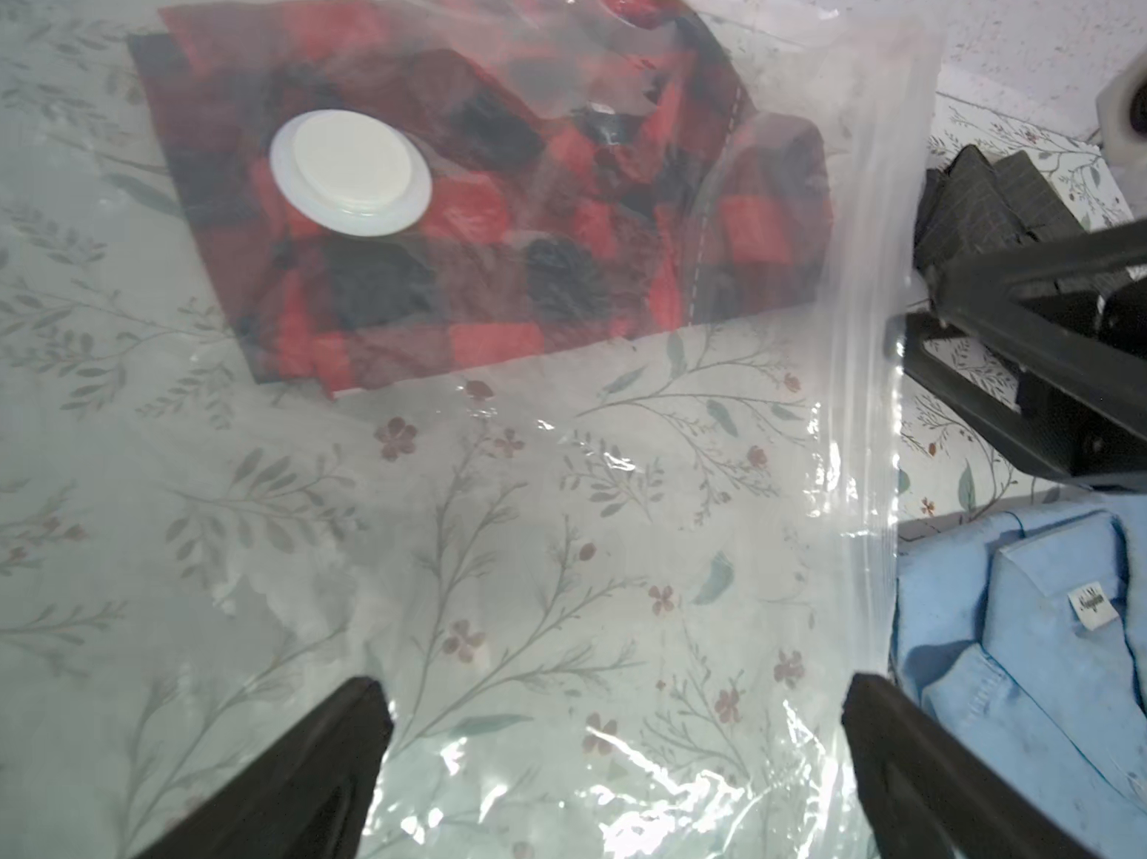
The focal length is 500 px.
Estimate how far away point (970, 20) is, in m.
0.45
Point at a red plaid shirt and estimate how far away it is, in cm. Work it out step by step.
Pixel: (630, 211)
Endpoints: (184, 208), (813, 126)
Apparent size = √((813 - 184)² + (208 - 126)²) = 634 px
Physical size ≈ 36.4 cm
Depth = focal length · physical size / apparent size = 500 · 36.4 / 634 = 28.7 cm
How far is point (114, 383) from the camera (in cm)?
17.6
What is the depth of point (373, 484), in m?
0.19
